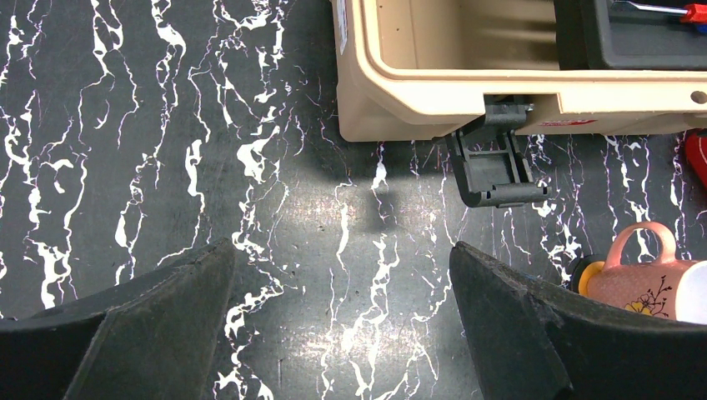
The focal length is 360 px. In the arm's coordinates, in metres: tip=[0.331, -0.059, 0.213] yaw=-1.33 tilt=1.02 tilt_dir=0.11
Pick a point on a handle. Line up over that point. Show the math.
Handle: pixel (666, 257)
Where the gripper would land: (302, 248)
Offset right in the picture ≈ 0.315 m
Offset up in the picture ≈ -0.010 m
Picture right, in the arm's axes = (cos(yaw), sin(yaw)) = (cos(-1.33), sin(-1.33)) = (0.238, -0.971)
Picture up, in the arm's axes = (-sin(yaw), cos(yaw)) = (0.971, 0.238)
Move = offset right × picture right + offset up × picture up = 0.315 × (0.238, -0.971) + (-0.010) × (0.971, 0.238) = (0.065, -0.308) m
Goal = tip + move = (0.331, -0.059) + (0.065, -0.308) = (0.396, -0.367) m
Distance to move = √(0.065² + (-0.308)²) = 0.315 m
Lined up before the move (within 0.02 m)? 0.315 ≥ 0.02, so no
